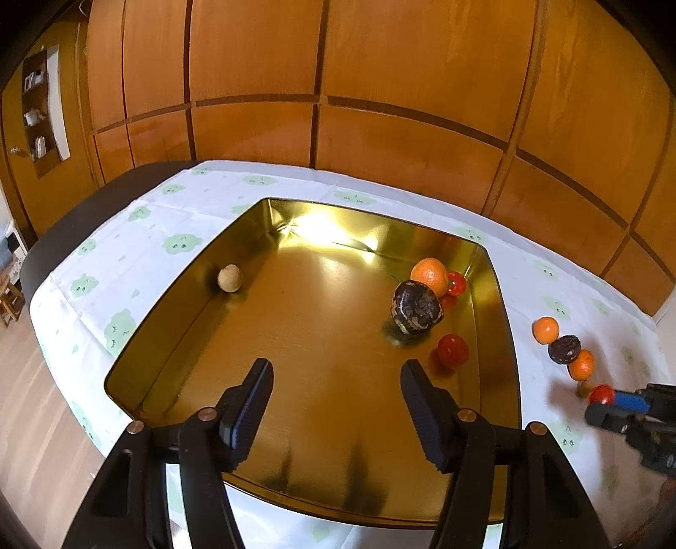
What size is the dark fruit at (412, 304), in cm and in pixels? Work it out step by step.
True size ~ 4.7 cm
Endpoints: (399, 284), (428, 329)
Size in pixels = sqrt((428 - 399)**2 + (329 - 284)**2) = 54 px
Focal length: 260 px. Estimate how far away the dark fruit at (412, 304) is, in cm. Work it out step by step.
Depth = focal length * true size / size in pixels = 260 * 4.7 / 54 = 22.6 cm
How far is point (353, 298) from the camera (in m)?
0.26
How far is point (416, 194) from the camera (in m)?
0.49
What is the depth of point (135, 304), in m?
0.23
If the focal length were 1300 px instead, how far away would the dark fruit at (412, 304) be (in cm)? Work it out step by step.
Depth = focal length * true size / size in pixels = 1300 * 4.7 / 54 = 113.1 cm
